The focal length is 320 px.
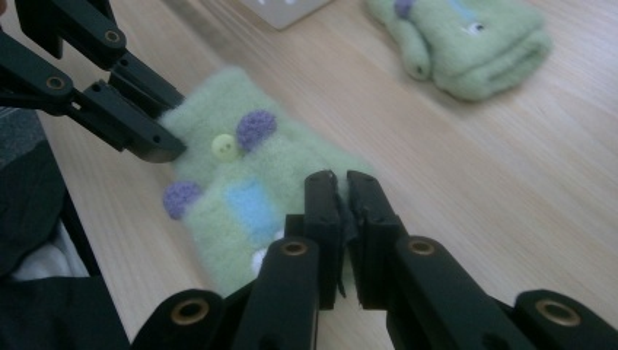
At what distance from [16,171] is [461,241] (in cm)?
38.9

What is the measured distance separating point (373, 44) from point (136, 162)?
16.5cm

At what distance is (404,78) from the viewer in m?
0.194

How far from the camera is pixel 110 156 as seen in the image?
0.601ft

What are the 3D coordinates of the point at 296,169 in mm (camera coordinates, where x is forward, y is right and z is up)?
(104, -4, 2)

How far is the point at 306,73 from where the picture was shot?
20.2 cm

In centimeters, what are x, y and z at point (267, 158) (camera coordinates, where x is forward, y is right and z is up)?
(10.7, -1.4, 0.6)

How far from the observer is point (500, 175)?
16.0 cm

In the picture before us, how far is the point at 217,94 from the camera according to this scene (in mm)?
122

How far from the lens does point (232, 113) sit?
121 millimetres

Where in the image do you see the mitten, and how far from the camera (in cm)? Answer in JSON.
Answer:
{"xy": [241, 197], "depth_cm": 10.5}

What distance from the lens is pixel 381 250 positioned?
7.6 cm

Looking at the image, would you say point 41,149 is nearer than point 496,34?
No

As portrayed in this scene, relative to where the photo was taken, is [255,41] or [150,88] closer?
[150,88]

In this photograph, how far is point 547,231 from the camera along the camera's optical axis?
145 millimetres

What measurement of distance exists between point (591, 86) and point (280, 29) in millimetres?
193

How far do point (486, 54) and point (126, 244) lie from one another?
0.211 meters
